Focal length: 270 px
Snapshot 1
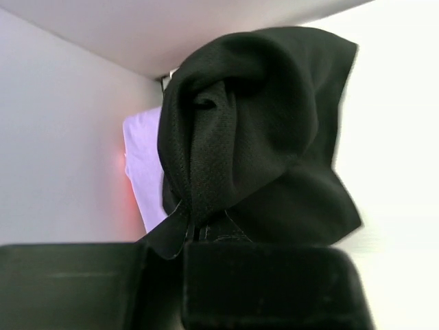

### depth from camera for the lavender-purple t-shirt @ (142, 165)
35.0 cm.

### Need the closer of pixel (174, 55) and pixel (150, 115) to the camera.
Pixel (150, 115).

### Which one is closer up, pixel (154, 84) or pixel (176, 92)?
Pixel (176, 92).

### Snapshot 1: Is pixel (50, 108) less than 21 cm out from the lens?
No.

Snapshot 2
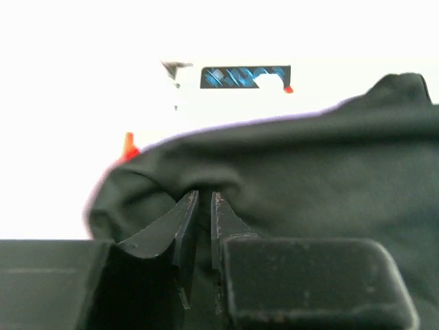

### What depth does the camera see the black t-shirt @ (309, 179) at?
15.5 cm.

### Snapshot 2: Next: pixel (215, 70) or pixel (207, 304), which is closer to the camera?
Pixel (207, 304).

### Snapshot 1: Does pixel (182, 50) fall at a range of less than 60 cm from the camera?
Yes.

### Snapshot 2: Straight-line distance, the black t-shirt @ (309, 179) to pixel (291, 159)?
1.6 cm.

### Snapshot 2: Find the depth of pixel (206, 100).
31.7 cm.

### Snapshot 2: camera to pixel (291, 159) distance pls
15.2 cm.

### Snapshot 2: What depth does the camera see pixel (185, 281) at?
10.4 cm.

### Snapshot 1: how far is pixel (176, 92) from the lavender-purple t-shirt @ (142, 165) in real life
25.1 cm.

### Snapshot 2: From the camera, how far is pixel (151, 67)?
31.4 cm.

